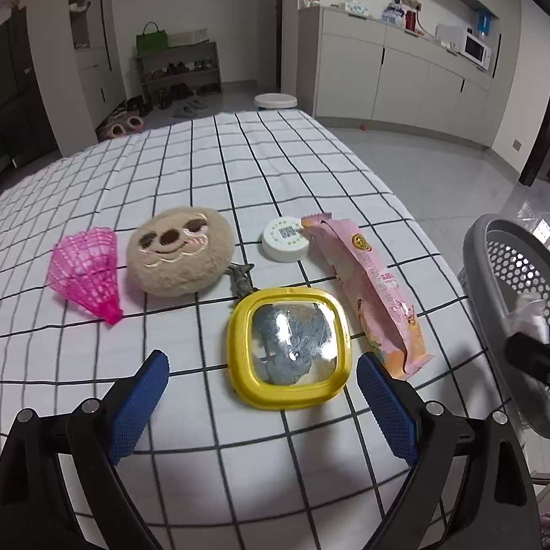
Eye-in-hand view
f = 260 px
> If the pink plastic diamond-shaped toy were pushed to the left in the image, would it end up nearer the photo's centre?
no
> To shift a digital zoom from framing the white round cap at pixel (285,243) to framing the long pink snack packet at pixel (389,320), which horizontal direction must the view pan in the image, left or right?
right
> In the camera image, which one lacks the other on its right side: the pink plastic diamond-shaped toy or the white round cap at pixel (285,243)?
the white round cap
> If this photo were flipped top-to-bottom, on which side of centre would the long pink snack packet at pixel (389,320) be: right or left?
right
